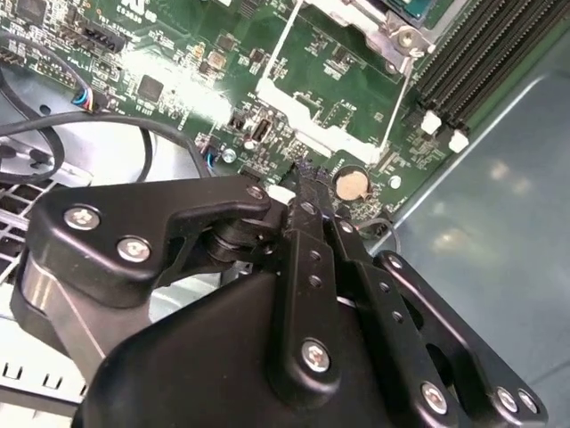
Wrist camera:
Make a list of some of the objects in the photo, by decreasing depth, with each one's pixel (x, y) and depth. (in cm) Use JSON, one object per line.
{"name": "black cable", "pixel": [149, 154], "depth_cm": 20.3}
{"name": "black cable", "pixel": [164, 130], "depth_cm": 18.2}
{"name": "black cable", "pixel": [48, 134], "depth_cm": 17.8}
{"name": "green circuit board", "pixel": [186, 65], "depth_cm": 17.4}
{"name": "black memory slot", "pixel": [508, 45], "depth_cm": 17.2}
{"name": "black memory slot", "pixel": [455, 46], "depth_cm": 17.2}
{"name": "black memory slot", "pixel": [501, 25], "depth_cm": 16.7}
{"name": "black cable", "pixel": [44, 50], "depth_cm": 16.6}
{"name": "black memory slot", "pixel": [557, 14], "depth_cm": 16.5}

